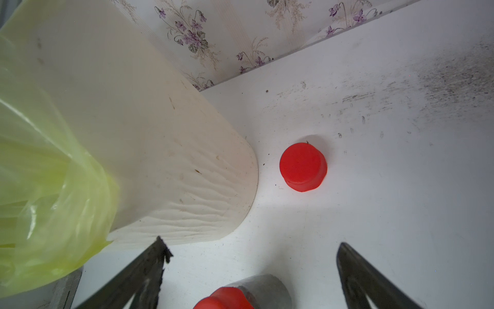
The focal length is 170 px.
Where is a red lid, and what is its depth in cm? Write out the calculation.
Location: (302, 162)
Endpoints: (289, 185), (316, 148)
Size in pixels = sqrt((316 - 289)^2 + (185 - 148)^2) = 46 px
Actual size ≈ 6.7 cm
Depth = focal length * actual size / size in pixels = 170 * 6.7 / 46 = 24.8 cm
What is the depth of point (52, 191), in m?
0.10
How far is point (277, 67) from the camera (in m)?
0.41
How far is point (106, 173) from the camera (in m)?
0.12
